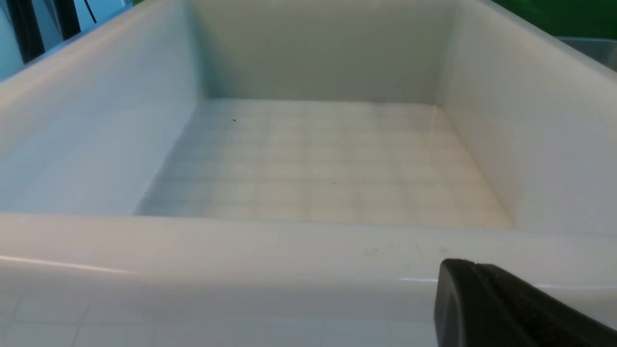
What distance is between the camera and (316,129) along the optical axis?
0.533 m

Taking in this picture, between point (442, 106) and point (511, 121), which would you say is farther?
point (442, 106)

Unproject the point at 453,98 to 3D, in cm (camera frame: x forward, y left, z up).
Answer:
(55.6, -18.3, 10.3)

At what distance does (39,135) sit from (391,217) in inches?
10.73

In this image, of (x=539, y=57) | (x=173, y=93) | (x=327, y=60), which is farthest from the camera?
(x=327, y=60)

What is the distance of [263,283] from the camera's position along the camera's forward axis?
13.4 cm

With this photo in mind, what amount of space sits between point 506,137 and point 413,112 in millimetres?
185

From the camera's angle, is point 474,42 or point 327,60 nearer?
point 474,42

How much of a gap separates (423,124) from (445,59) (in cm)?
9.9

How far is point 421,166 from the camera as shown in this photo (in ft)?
1.523

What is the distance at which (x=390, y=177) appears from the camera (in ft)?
1.462

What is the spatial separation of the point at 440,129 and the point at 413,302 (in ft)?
1.439

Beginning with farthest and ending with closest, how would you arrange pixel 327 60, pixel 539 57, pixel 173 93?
pixel 327 60 > pixel 173 93 > pixel 539 57

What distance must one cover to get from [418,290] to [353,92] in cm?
49.6

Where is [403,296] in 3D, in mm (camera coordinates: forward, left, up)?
(135, -29, -37)

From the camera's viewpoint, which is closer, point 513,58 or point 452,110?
point 513,58

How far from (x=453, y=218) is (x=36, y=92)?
330 mm

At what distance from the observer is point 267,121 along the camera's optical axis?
547 millimetres

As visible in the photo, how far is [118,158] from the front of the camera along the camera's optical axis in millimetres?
357

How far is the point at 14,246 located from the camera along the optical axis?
13.7 centimetres

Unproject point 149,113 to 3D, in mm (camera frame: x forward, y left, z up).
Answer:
(424, 156, 63)

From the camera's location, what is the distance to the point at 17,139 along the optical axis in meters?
0.237

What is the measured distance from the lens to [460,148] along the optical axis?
50.3 centimetres
